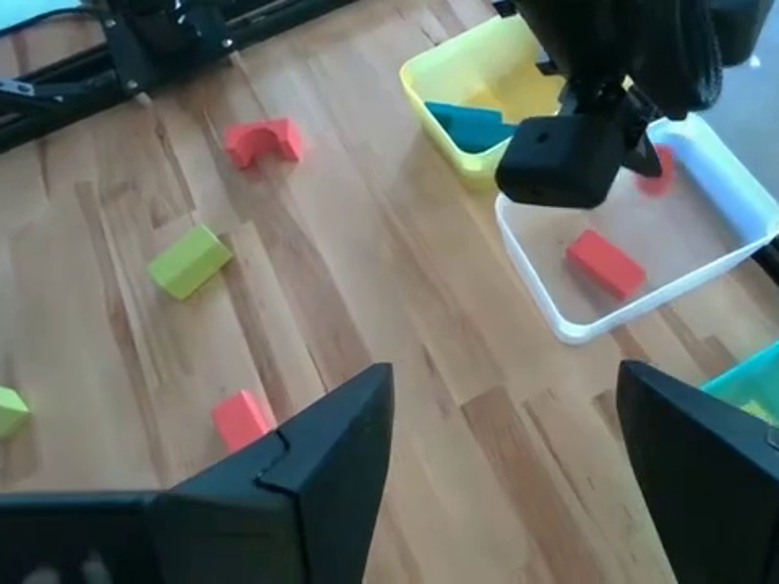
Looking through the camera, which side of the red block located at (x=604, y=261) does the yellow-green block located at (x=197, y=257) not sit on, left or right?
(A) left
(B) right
B
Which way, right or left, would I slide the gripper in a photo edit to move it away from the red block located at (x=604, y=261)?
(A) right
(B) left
B
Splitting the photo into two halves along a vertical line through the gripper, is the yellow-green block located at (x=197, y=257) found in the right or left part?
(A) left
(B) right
A
